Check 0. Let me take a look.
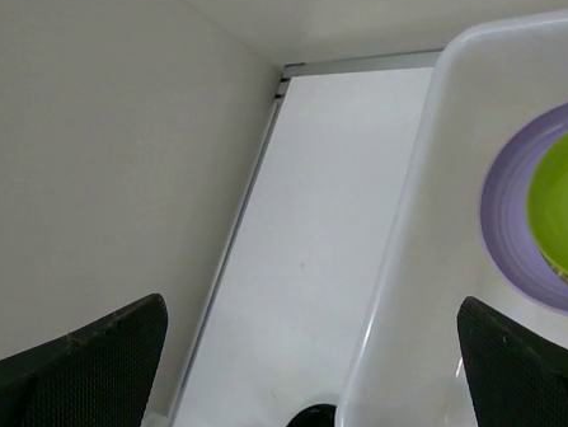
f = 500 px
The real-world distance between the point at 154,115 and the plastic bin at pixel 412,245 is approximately 0.466 meters.
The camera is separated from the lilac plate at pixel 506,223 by 0.443 meters.
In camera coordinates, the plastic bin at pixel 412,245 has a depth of 0.420 meters.
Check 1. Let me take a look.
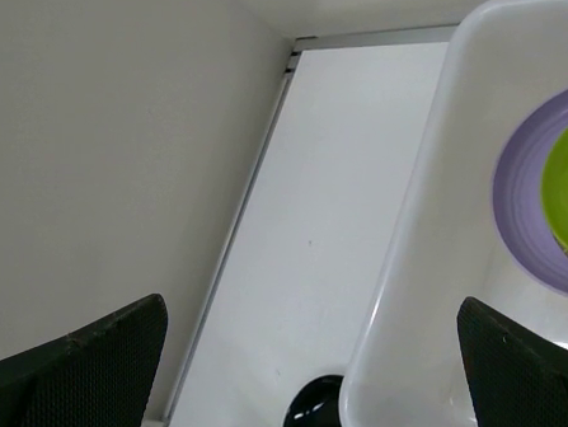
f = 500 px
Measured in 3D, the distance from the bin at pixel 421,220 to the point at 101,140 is 0.463 meters.
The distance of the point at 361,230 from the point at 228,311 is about 0.251 meters.
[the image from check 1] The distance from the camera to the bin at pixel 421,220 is 0.410 meters.
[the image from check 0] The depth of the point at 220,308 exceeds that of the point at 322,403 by 0.185 meters.
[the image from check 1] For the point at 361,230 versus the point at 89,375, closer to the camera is the point at 89,375.
